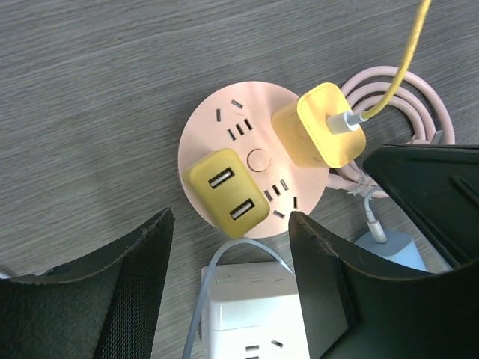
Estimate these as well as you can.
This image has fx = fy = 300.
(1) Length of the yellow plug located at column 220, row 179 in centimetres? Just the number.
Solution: 4.4
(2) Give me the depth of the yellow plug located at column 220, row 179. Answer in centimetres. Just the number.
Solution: 15.0
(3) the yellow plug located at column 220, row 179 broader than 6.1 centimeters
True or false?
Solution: False
